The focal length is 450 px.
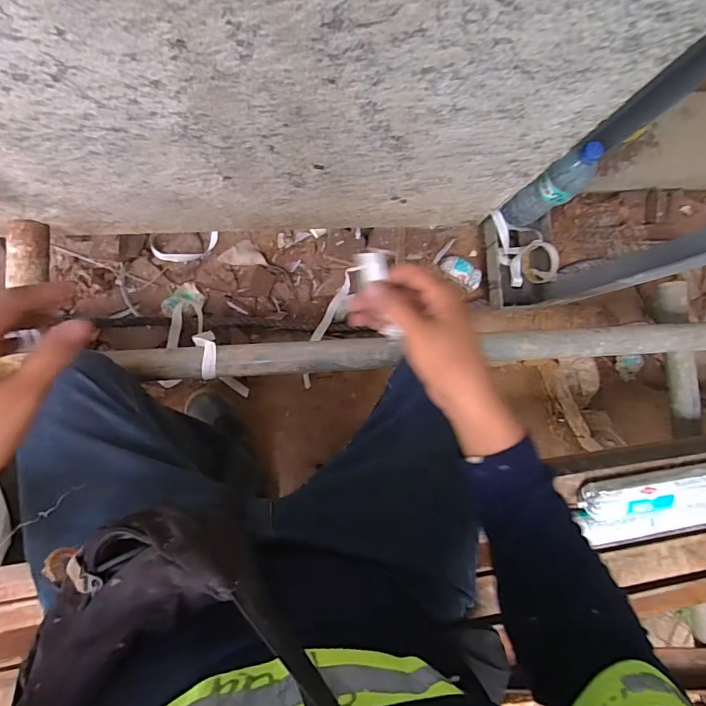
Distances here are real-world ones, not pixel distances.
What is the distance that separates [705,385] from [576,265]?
1.388 feet

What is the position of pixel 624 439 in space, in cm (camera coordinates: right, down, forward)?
(66.1, 21.0, 110.6)

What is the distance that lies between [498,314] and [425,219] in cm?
31.0

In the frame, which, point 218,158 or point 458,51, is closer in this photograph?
point 458,51

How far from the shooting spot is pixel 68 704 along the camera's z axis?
29.1 centimetres

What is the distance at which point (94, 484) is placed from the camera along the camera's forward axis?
1.523ft

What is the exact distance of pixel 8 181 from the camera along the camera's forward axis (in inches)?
25.21

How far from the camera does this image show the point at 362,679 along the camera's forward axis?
270 mm

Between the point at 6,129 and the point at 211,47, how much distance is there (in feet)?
0.949

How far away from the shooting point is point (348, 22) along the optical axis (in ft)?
1.266

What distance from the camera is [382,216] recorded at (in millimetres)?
880

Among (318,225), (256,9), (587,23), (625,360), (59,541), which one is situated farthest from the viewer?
(625,360)

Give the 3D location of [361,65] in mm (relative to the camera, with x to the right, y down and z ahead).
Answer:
(8, -278, 440)

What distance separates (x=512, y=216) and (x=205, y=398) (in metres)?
0.751

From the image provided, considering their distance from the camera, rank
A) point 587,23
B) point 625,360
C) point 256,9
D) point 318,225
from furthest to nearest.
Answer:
point 625,360
point 318,225
point 587,23
point 256,9

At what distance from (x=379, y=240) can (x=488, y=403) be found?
0.676 m

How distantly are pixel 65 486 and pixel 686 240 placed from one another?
82.0 cm

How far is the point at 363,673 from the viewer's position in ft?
0.906

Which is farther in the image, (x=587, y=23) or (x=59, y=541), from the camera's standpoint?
(x=59, y=541)

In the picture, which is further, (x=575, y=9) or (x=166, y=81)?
(x=166, y=81)

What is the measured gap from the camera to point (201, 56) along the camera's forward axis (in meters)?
0.416

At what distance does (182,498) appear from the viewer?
1.575ft

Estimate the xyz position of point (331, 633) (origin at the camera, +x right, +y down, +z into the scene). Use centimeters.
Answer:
(-2.2, 28.1, 45.6)
